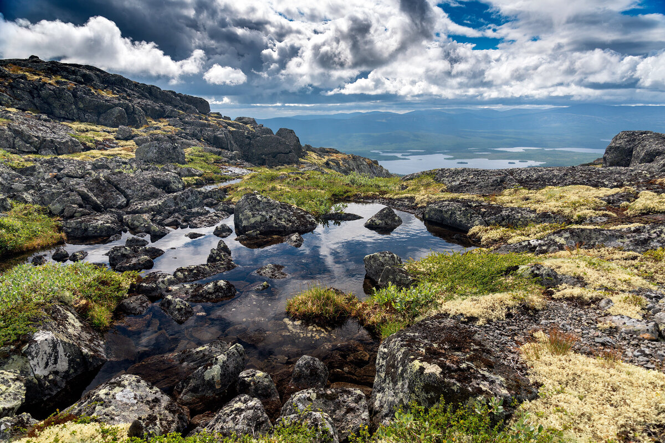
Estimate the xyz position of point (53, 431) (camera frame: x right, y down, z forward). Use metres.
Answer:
(-6.23, 4.68, 6.21)

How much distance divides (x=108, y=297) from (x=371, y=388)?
1412cm

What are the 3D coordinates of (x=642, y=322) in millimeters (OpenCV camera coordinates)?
(10137, 3289, 9094)

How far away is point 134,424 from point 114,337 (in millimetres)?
7728

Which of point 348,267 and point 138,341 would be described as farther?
point 348,267

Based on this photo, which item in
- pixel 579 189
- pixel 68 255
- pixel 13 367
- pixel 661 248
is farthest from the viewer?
pixel 579 189

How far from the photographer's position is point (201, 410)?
900cm

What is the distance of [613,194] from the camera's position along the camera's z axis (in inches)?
1038

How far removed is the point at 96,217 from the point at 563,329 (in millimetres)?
34449

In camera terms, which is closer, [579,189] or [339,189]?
[579,189]

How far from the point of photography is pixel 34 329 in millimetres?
9508

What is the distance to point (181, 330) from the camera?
42.8 feet

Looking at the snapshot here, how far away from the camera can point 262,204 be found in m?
28.6

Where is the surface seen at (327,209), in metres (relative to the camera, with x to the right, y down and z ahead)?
(-0.64, -1.51, 33.59)

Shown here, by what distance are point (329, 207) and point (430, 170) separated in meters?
25.4

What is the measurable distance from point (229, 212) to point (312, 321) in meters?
24.4

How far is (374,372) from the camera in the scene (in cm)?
1077

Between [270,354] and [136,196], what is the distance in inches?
1269

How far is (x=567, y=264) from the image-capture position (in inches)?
568

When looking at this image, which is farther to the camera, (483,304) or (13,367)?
(483,304)

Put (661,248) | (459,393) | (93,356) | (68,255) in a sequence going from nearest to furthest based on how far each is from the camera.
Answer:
(459,393) → (93,356) → (661,248) → (68,255)

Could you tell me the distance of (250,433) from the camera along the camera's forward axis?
7355 mm

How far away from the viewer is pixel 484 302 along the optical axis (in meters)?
12.1
